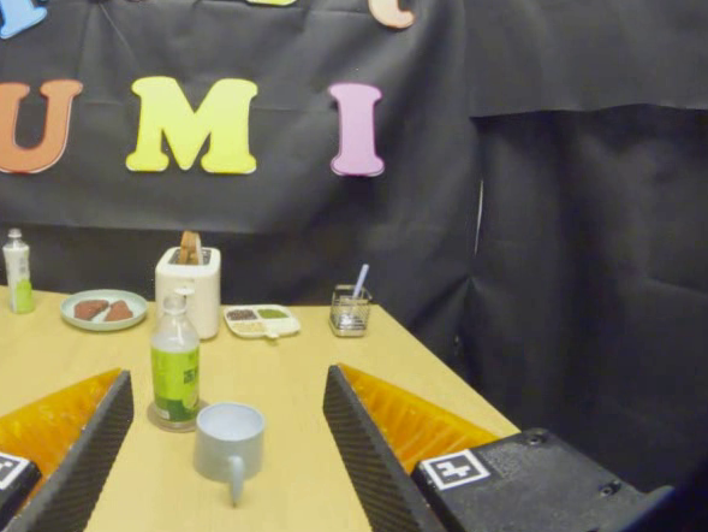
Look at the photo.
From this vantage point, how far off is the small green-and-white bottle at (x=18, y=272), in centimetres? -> Approximately 58.5 centimetres.
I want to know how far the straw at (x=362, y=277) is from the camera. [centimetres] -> That's 89.1 centimetres.
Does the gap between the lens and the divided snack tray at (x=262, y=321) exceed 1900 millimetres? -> No.
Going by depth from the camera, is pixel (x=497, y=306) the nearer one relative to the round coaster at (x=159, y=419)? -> No.
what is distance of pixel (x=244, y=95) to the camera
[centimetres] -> 89.9 centimetres.
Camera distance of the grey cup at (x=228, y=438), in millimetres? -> I'd estimate 337 millimetres.
